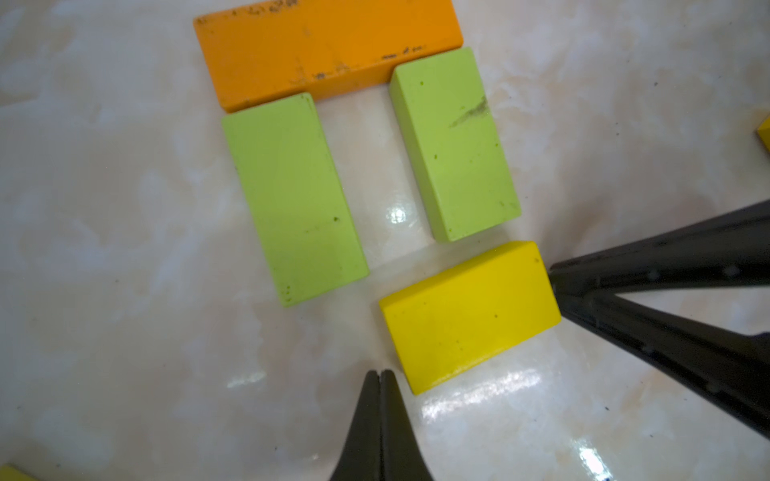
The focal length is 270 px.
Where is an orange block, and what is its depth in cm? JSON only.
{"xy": [279, 49], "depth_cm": 8.7}
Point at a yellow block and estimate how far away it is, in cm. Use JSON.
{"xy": [479, 308], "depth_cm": 9.1}
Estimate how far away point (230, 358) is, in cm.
9.6
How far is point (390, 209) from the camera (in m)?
0.10
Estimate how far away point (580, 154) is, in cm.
11.8
